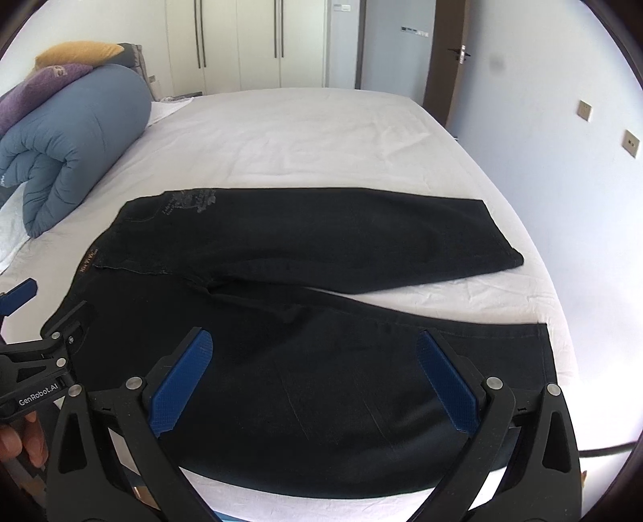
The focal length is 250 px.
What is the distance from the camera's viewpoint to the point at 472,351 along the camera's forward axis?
25.8 centimetres

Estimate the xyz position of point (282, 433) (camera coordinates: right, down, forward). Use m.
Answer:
(-0.036, 0.169, 0.209)

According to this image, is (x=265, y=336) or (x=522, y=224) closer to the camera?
(x=265, y=336)

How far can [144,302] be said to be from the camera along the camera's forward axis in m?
0.295

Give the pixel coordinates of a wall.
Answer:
[583,161]

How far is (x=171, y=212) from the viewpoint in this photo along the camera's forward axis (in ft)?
1.390

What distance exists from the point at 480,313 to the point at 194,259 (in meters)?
0.427

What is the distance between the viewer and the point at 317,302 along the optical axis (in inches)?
12.08

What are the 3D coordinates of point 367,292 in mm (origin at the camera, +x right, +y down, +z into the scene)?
(67, 35, 327)

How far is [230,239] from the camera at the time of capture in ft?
1.256

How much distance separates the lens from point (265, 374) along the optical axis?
0.820 ft

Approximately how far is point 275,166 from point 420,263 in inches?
16.62

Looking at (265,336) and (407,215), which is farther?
(407,215)

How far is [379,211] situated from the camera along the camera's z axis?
432mm

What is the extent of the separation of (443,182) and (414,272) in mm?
341

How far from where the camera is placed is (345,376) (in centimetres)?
25.1

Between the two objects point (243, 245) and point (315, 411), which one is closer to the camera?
point (315, 411)

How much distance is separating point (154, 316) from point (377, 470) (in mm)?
328
